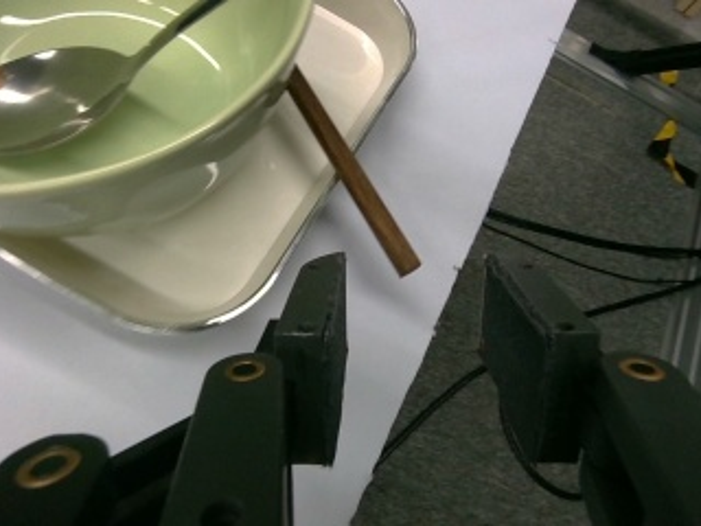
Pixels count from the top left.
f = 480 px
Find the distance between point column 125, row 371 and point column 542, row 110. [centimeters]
Looks like 104 centimeters.

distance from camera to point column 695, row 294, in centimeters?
It's 91 centimeters away.

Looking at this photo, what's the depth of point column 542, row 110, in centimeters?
Depth: 99 centimeters.

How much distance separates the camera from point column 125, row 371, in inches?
5 inches.

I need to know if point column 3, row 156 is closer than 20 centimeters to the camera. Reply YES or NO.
YES

